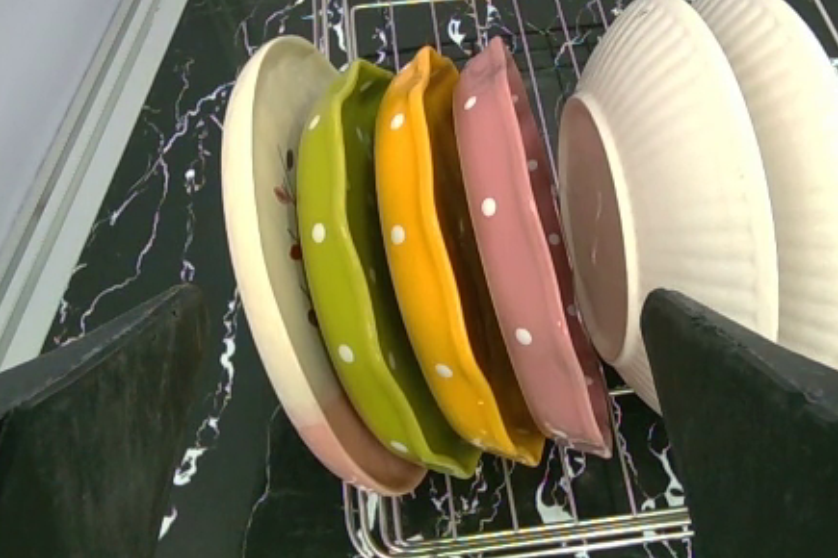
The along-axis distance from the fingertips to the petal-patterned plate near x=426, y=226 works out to 85 mm.
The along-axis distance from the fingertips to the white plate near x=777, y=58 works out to 137 mm.
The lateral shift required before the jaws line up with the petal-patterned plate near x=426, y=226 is 3 mm left.
